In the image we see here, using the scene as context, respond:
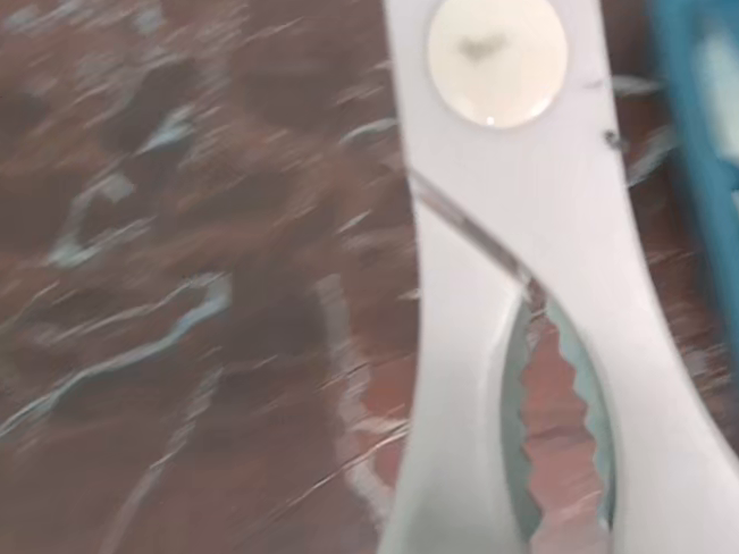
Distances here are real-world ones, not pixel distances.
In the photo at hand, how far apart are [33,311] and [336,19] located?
121mm

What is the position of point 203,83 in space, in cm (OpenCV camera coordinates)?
(-4.8, -5.8, 26.2)

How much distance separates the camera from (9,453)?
261 mm

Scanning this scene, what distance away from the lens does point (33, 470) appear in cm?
26.0

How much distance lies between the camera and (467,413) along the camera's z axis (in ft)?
0.297

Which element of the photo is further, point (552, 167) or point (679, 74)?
point (679, 74)

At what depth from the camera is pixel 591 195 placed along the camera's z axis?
86mm

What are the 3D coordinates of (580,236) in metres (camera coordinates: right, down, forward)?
(0.025, -0.004, 0.086)

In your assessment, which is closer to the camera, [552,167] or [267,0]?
[552,167]

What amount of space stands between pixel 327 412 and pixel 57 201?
10.1cm

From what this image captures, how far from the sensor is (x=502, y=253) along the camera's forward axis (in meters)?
0.091

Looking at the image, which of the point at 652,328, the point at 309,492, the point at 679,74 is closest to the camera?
the point at 652,328

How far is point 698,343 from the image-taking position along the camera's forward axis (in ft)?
0.756

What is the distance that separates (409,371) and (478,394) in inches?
6.10

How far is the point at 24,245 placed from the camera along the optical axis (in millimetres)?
266

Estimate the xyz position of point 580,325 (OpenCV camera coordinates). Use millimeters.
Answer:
(25, 5, 86)

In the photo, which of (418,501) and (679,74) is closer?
(418,501)

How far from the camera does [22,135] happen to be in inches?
10.60

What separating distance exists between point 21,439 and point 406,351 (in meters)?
0.110

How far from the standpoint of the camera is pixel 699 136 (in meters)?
0.174

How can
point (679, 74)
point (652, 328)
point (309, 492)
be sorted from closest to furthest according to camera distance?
point (652, 328), point (679, 74), point (309, 492)

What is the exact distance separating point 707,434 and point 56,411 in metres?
0.216
